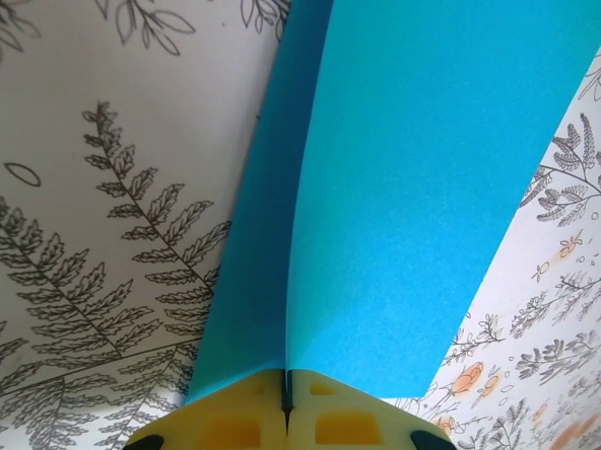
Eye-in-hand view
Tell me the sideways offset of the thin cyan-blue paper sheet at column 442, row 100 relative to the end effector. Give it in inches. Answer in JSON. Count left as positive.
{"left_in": -1.5}
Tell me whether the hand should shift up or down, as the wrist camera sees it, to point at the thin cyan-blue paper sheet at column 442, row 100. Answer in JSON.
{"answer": "up"}
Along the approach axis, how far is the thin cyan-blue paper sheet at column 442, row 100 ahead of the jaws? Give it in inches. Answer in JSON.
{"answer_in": 1.2}
